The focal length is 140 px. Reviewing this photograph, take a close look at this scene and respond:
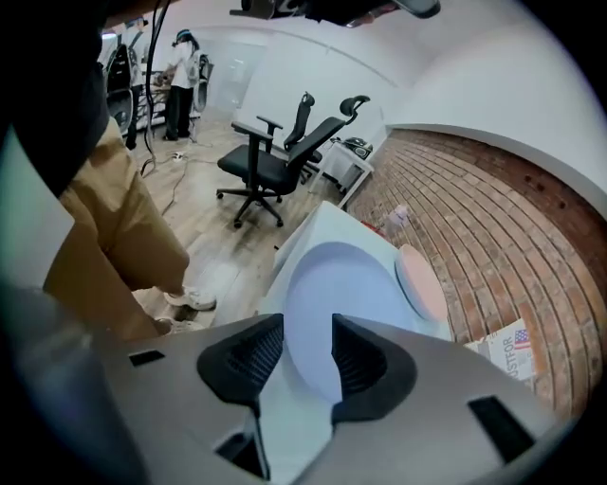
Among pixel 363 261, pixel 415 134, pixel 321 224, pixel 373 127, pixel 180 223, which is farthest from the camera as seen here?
pixel 373 127

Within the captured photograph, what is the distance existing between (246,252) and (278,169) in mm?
679

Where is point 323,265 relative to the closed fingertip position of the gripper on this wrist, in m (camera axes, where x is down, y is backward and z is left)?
(-0.020, -0.136, -0.035)

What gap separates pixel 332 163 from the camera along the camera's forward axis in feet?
8.273

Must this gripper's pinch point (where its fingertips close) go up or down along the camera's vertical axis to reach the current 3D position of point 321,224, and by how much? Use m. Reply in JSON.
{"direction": "up", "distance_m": 0.101}

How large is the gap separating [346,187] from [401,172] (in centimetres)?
153.5

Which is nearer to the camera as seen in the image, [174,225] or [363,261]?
[363,261]

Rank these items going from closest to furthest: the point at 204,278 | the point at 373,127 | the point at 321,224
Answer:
the point at 321,224 < the point at 204,278 < the point at 373,127

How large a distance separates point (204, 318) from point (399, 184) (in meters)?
1.733

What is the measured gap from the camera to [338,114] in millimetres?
1847

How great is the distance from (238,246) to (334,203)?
1628 millimetres

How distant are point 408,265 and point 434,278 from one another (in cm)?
12.4

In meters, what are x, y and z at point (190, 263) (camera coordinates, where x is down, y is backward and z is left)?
(0.111, -0.780, 0.757)

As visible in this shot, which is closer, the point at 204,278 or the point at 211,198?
the point at 204,278

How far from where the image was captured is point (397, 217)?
728 mm

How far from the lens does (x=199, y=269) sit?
79.3cm

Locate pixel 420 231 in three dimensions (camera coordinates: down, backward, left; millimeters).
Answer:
(-87, -706, -650)

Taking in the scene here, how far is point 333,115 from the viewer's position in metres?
1.878

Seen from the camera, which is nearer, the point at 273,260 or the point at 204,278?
the point at 204,278

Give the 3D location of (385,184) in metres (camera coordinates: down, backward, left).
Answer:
(-0.646, -1.323, -0.806)

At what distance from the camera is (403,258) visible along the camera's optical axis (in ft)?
1.083

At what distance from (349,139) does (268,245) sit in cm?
183.6

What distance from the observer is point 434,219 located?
0.640 metres

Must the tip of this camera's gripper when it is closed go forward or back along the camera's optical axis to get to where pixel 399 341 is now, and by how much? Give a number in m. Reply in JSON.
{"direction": "back", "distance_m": 0.045}

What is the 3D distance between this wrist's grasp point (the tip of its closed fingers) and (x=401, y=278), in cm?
31.8

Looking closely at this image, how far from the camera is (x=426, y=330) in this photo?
28.6 cm

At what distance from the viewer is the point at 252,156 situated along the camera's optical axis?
0.731m
